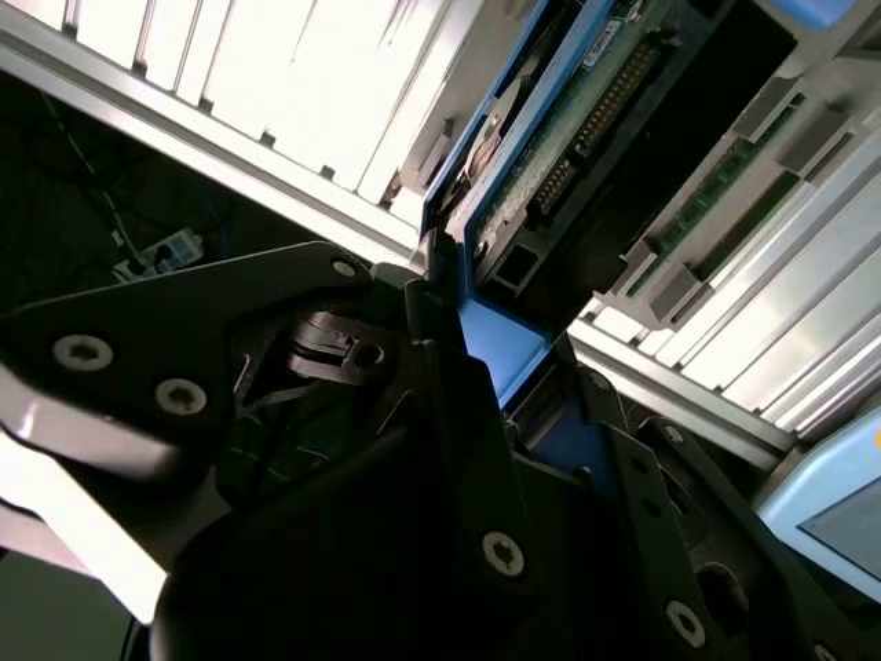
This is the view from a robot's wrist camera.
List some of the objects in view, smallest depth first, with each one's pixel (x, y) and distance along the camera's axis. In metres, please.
green circuit board: [540, 167]; 0.119 m
green circuit board: [742, 153]; 0.295 m
white power strip: [182, 248]; 1.260 m

